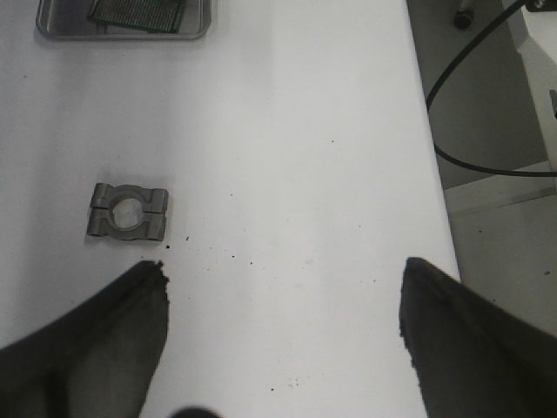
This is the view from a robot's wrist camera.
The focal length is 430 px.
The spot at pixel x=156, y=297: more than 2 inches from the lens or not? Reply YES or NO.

YES

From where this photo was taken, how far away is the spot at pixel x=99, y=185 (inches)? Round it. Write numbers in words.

Twelve inches

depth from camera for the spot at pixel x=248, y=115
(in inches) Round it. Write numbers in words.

Fourteen inches

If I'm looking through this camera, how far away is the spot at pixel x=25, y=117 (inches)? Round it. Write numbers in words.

Fourteen inches

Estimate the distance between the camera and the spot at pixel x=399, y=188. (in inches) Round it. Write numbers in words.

Thirteen inches

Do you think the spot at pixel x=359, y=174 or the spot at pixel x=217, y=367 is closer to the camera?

The spot at pixel x=217, y=367

